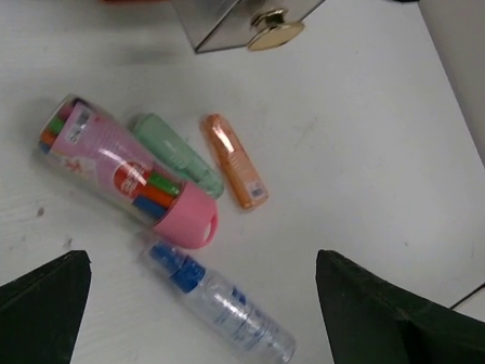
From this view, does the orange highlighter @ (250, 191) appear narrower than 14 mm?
No
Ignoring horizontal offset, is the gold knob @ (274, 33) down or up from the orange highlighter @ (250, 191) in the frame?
Up
